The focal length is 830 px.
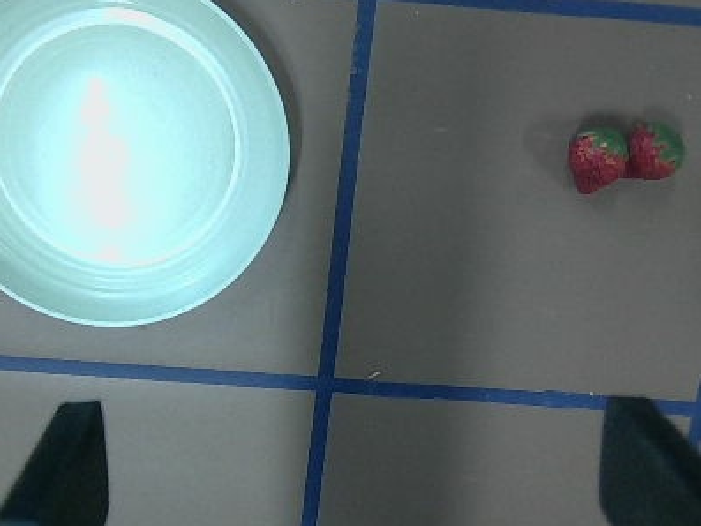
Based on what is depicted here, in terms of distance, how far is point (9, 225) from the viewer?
453 millimetres

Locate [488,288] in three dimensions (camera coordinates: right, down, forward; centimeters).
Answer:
(8.2, 1.5, 50.4)

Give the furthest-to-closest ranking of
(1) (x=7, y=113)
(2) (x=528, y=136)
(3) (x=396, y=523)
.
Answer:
(3) (x=396, y=523) → (2) (x=528, y=136) → (1) (x=7, y=113)

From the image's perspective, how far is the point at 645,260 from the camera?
20.00 inches

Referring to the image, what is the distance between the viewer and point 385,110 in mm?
465

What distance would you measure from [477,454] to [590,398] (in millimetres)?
79

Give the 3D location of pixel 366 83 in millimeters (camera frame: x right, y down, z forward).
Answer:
(9, -100, 460)

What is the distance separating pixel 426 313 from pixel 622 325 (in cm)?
12.1

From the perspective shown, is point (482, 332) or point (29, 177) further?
point (482, 332)

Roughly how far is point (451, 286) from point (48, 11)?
0.904 ft

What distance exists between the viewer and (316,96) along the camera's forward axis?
45.9 centimetres

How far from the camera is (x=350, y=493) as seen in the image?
540mm

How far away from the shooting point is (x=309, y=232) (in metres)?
0.48

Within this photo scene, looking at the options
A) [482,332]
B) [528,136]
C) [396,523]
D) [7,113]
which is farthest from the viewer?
[396,523]

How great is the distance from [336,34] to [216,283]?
15.4 centimetres

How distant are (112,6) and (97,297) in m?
0.16

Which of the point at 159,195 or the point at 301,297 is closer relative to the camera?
the point at 159,195

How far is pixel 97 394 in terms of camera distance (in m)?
0.50

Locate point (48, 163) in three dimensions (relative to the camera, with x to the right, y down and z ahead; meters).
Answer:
(-0.169, -0.056, 0.449)

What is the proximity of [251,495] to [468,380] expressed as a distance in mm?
157

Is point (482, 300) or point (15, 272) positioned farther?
point (482, 300)

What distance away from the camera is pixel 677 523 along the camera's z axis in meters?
0.12

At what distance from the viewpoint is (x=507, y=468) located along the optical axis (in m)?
0.54
